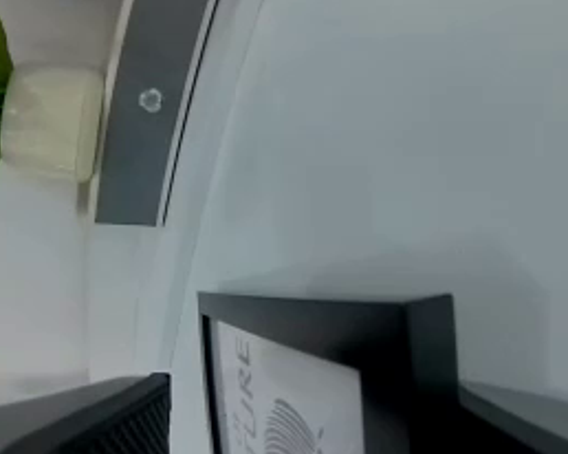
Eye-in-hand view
What is the depth value of pixel (296, 67)?
=> Around 171mm.
What is the depth value of pixel (315, 239)?
=> Around 151mm.
What is the depth value of pixel (403, 25)?
=> Around 111mm.
What is the depth value of pixel (516, 296)?
=> Around 76mm.
What is the depth value of pixel (432, 278)?
=> Around 99mm.
